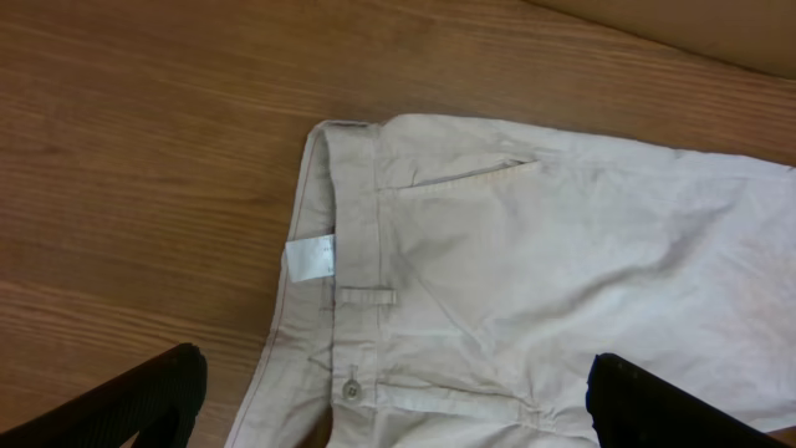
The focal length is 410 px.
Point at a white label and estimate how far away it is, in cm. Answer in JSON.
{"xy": [311, 253], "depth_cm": 37.3}
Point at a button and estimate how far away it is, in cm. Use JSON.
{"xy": [352, 390], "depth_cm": 37.2}
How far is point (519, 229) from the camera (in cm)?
39.4
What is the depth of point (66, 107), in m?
0.357
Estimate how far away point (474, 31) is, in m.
0.398
